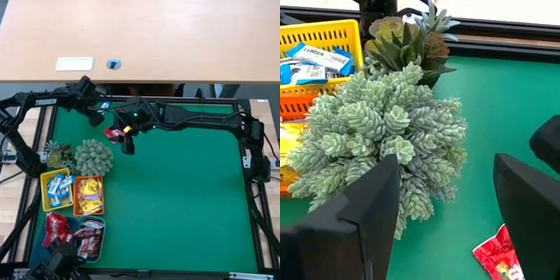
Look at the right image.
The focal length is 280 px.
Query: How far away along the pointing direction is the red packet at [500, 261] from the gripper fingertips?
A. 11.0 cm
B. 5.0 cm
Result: A.
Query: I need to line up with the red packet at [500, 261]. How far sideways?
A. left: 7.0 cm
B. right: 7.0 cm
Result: B.
